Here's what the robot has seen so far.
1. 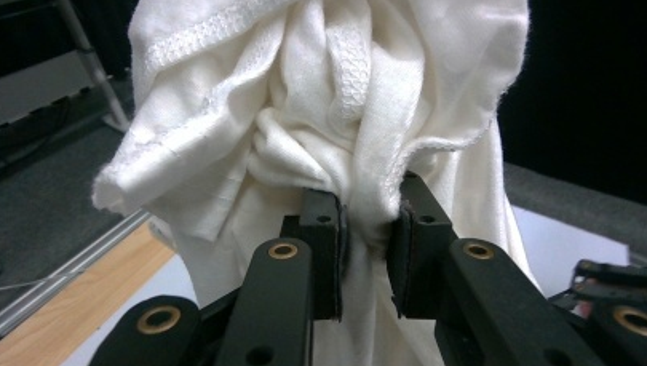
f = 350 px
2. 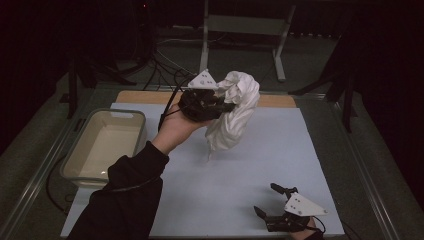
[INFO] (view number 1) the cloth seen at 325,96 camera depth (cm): 10
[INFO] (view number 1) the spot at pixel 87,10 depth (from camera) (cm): 138
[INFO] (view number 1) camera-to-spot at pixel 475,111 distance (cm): 9
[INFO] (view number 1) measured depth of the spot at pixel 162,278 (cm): 41
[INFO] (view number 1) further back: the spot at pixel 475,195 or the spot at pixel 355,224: spot at pixel 475,195
